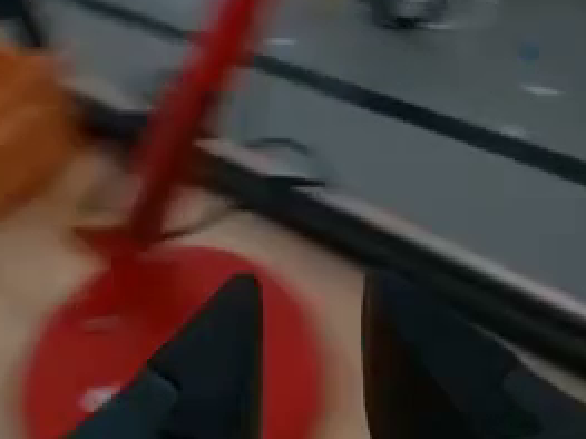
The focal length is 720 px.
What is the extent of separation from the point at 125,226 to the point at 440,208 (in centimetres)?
131.7

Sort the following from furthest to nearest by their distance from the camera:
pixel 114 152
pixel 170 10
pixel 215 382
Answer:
pixel 170 10
pixel 114 152
pixel 215 382

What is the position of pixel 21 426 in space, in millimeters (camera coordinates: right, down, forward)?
(-123, 93, 321)

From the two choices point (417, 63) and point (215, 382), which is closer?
point (215, 382)

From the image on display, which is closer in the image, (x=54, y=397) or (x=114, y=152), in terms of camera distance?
(x=54, y=397)

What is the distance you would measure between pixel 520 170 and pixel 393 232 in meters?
1.31

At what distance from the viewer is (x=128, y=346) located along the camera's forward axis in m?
0.34

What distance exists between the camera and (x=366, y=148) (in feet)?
5.62

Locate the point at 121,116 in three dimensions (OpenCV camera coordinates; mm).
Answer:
(-117, -70, 481)

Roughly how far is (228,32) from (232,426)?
0.785ft

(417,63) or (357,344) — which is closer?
(357,344)

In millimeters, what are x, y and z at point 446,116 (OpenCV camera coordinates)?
(362, -248, 1764)

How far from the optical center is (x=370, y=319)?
9.5 cm

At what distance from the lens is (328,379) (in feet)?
1.15

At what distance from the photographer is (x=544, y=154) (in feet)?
5.40

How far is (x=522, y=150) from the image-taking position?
1664mm

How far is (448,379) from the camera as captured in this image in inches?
2.87

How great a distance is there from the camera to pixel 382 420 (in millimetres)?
91

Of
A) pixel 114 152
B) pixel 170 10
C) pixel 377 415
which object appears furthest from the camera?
pixel 170 10

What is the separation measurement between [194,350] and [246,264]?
294 millimetres

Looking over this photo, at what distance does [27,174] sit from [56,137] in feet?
0.10

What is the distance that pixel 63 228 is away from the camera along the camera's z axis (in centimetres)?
43.9

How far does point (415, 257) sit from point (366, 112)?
1.46 meters
